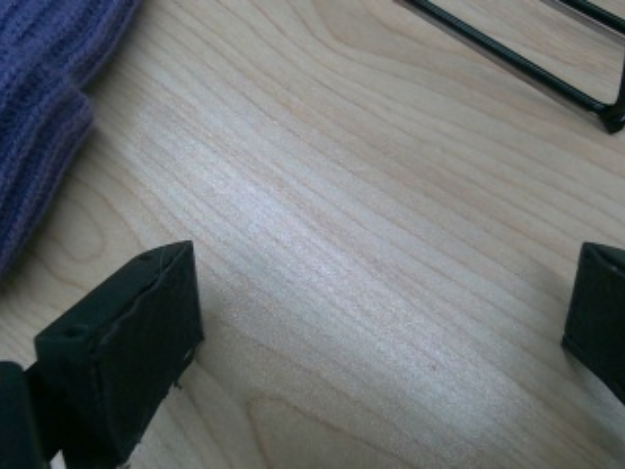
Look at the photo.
Is the gap between the camera and the beanie at (x=0, y=127) smaller than 20 cm? Reply YES or NO.
YES

What distance is point (x=305, y=229) from the camera at?
about 10.9 cm

How far is point (x=249, y=161) from where the picture was taken?
about 11.9 cm

Does point (x=438, y=215) lie beyond 8 cm of the camera? Reply YES or NO.
YES

point (x=190, y=341) further than 5 cm from cam
Reply YES or NO.
YES

How far into the scene is point (x=583, y=188), counting from the camera?
about 10.7 cm

From the camera, how far is point (x=485, y=61)?
about 12.5 cm

Tell me the distance from the viewpoint to point (x=543, y=344).
about 9.3 cm

